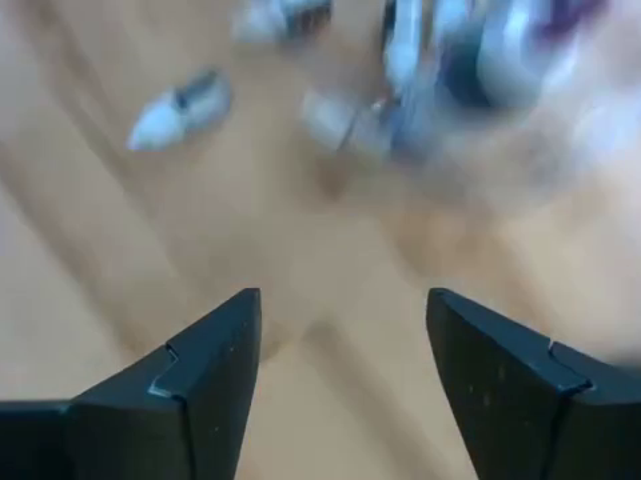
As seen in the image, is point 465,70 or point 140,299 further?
point 140,299

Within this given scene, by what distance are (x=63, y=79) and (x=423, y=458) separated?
0.26m

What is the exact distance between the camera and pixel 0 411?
34mm

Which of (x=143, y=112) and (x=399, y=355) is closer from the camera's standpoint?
(x=143, y=112)

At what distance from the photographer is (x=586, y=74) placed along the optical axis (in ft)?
0.86

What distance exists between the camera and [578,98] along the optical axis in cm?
25.9

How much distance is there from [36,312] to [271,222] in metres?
0.11

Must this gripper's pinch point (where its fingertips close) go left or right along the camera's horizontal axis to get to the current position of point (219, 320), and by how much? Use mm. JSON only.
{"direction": "left", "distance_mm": 29}

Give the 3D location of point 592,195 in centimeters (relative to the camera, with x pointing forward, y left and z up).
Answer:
(25.8, -16.0, 2.6)

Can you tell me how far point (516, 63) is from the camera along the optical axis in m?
0.14

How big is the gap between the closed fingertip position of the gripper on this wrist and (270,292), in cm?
11.0

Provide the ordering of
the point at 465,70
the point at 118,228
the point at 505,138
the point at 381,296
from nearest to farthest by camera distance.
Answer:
the point at 465,70 < the point at 118,228 < the point at 381,296 < the point at 505,138

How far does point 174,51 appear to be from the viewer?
0.21m

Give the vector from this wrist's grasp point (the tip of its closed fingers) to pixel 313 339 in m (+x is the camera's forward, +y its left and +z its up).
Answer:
(0.108, 0.012, -0.031)

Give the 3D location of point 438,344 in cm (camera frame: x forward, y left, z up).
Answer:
(9.9, -2.7, -2.4)

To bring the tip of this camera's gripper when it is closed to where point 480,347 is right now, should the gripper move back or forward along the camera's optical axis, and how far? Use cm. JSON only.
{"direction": "back", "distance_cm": 2.9}

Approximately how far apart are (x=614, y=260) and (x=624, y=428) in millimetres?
253

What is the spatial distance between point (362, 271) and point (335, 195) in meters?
0.04

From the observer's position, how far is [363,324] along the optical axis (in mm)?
224

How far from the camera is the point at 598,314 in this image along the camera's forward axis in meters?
0.26

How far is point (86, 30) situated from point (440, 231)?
202mm

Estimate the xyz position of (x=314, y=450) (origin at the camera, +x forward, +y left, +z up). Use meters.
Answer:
(0.215, 0.003, -0.104)

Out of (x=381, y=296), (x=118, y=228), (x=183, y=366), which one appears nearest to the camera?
(x=183, y=366)

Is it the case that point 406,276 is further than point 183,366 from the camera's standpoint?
Yes

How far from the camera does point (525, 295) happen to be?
0.803 ft

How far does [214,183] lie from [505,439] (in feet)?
0.56

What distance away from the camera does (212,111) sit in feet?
0.69
